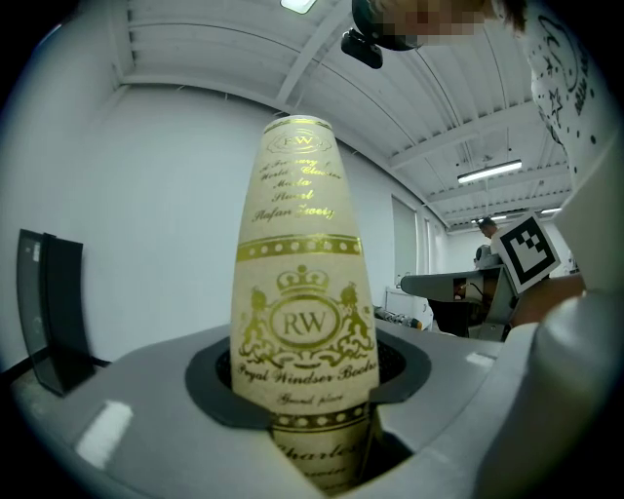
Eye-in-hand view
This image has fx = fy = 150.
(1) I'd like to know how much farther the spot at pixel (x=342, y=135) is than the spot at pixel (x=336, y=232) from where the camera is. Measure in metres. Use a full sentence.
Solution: Along the optical axis, the spot at pixel (x=342, y=135) is offset behind the spot at pixel (x=336, y=232) by 1.421 m.
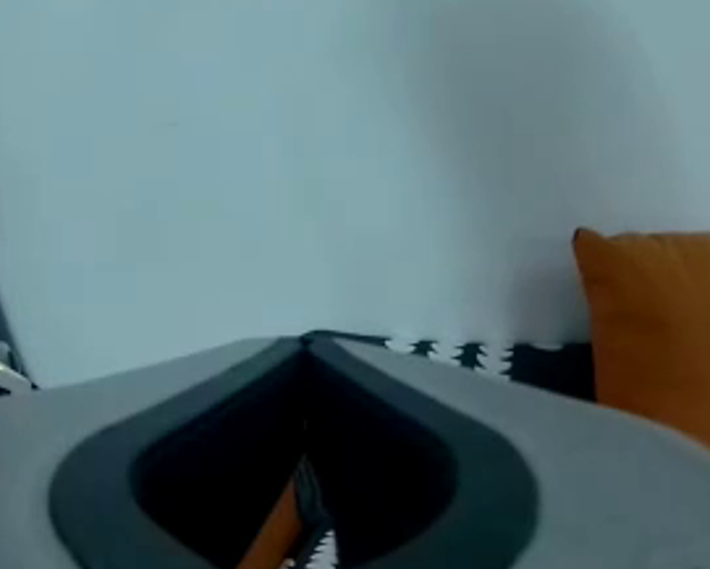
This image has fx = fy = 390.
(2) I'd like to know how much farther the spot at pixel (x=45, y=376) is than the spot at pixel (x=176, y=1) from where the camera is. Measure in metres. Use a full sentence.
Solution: Along the optical axis, the spot at pixel (x=45, y=376) is offset behind the spot at pixel (x=176, y=1) by 0.659 m.
